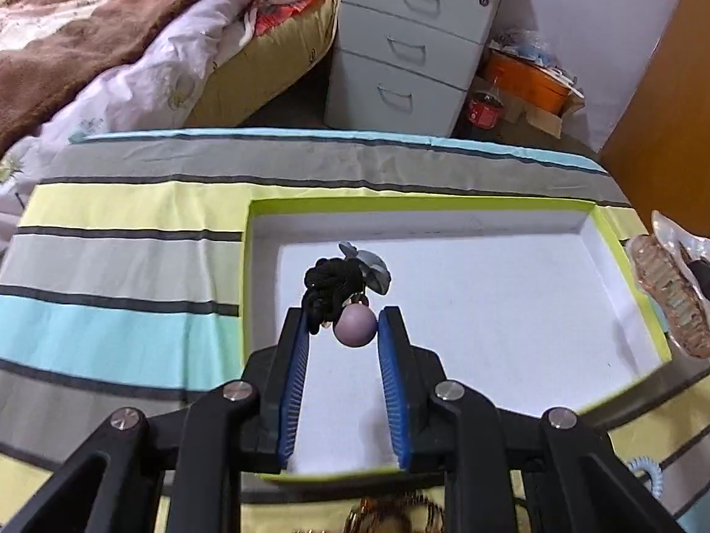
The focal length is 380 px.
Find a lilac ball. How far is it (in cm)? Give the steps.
Position in the image: (355, 329)
Endpoints: (346, 346), (367, 306)
Size in the image = √((367 − 346)² + (346 − 306)²) = 45 px
Physical size ≈ 1.6 cm
Depth = focal length × physical size ÷ size in the image = 380 × 1.6 ÷ 45 = 13.5 cm
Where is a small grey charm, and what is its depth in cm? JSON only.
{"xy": [372, 265], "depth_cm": 13.3}
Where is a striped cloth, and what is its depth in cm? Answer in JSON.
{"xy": [114, 301], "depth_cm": 19.1}
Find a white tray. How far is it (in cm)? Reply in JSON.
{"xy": [521, 293], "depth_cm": 23.8}
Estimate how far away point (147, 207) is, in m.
0.240
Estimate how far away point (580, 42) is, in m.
1.043
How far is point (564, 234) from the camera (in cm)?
28.4
